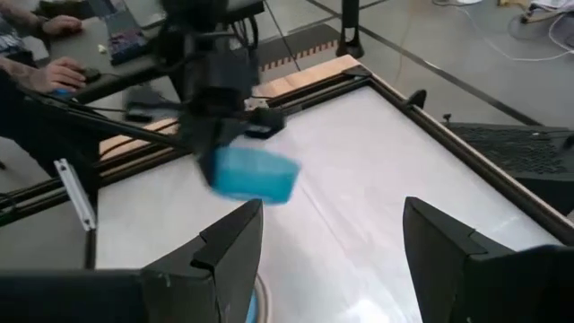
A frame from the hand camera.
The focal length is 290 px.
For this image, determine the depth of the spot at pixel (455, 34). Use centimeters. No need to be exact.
290
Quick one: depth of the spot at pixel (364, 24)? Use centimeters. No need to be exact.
339
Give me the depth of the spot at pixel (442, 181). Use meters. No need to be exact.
0.57
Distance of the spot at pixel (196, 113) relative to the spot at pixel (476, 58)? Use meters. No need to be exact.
2.96
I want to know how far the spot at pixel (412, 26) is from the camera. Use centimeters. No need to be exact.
318
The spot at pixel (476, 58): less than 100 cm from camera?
no
